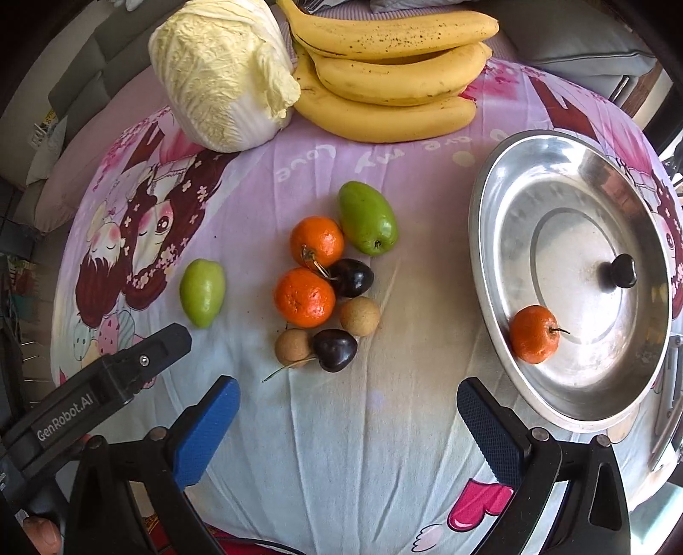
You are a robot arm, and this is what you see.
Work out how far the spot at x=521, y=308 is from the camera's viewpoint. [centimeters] Approximately 15.6 cm
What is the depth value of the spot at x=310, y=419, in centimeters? Approximately 16.8 cm
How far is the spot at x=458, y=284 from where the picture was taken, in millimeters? Approximately 167 mm
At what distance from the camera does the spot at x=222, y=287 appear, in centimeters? Approximately 18.9 cm
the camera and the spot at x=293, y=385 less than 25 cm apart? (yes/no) Yes
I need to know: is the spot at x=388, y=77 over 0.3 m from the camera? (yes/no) No
